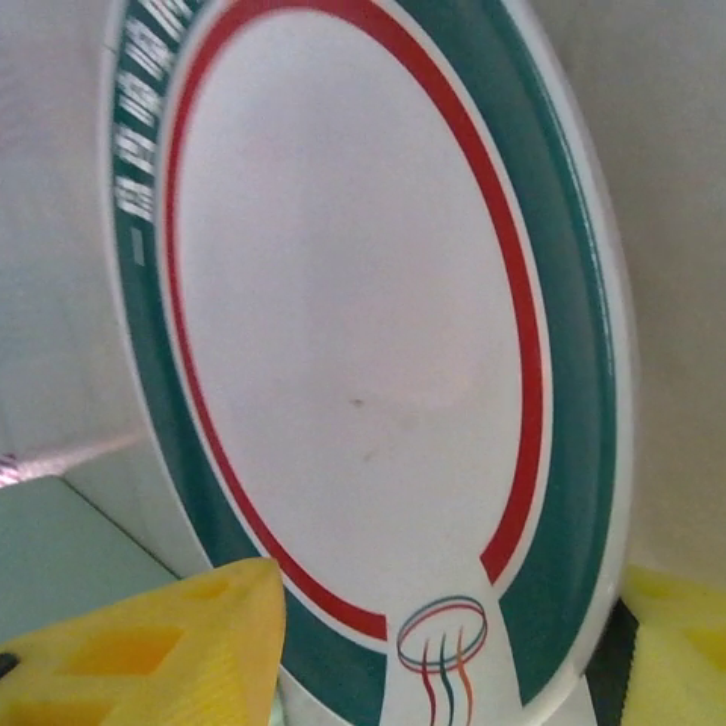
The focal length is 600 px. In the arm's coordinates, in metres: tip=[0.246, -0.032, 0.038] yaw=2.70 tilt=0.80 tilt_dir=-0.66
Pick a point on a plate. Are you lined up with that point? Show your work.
Plate: at (372, 283)
Spot straight below the gripper: (489, 550)
Error right in the image: about -0.035 m
Error up in the image: about 0.042 m
Image right, in the arm's axes = (cos(yaw), sin(yaw)) = (cos(2.70), sin(2.70)) = (-0.904, 0.427)
Image up, in the arm's axes = (-sin(yaw), cos(yaw)) = (-0.427, -0.904)
Move = error right * image right + error up * image up = -0.035 * (-0.904, 0.427) + 0.042 * (-0.427, -0.904) = (0.014, -0.053) m
Target = tip + move = (0.246, -0.032) + (0.014, -0.053) = (0.260, -0.085) m
Distance to move = sqrt(0.014^2 + (-0.053)^2) = 0.055 m
Lined up (within 0.02 m)? 0.055 >= 0.02, so no
